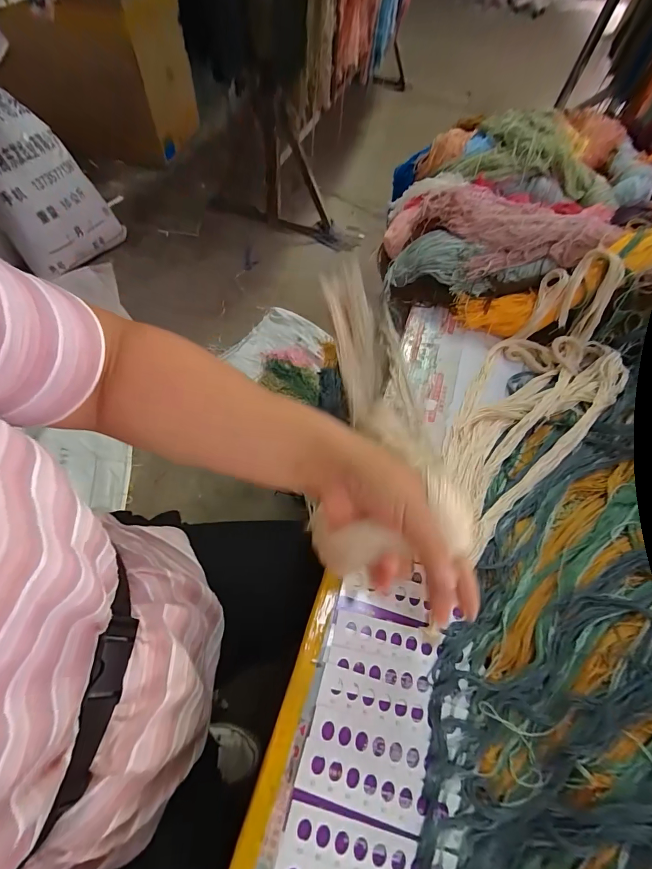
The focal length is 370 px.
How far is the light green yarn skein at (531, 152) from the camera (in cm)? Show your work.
Endpoints: (446, 164), (618, 205)
True size ≈ 29.8 cm
Size in pixels = √((618 − 446)² + (205 − 164)²) = 177 px
Distance = focal length × true size / size in pixels = 370 × 29.8 / 177 = 62.3 cm
